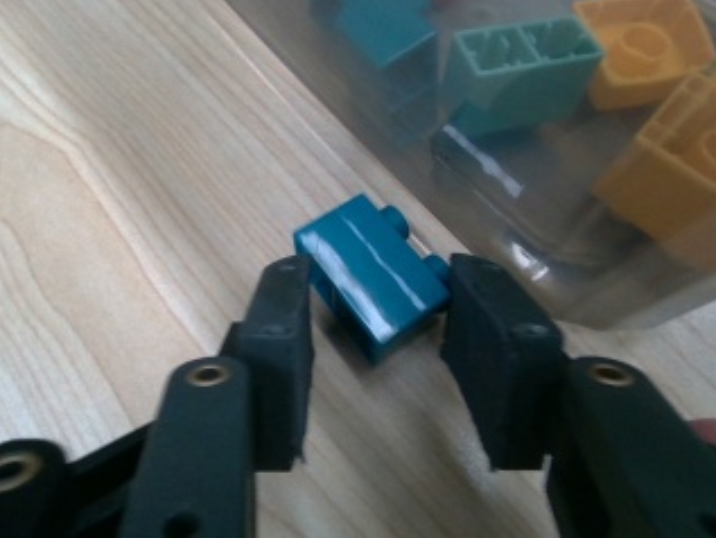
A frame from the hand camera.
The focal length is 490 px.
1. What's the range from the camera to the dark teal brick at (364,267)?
Approximately 9.2 centimeters.
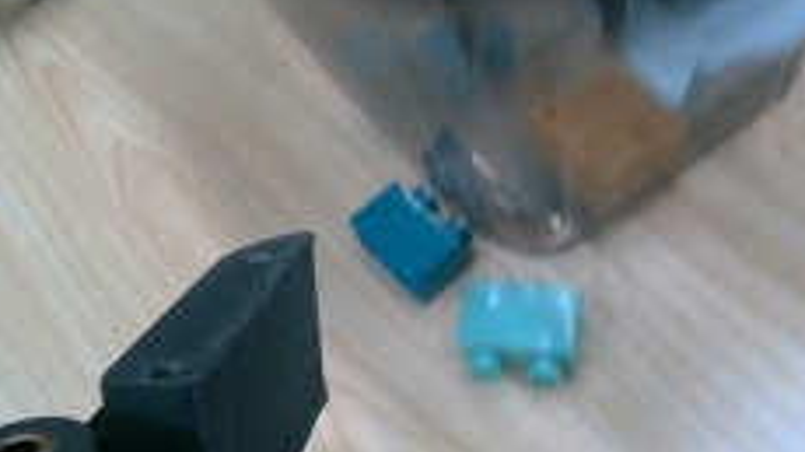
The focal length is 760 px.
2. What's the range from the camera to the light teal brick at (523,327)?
Approximately 20.1 centimeters.
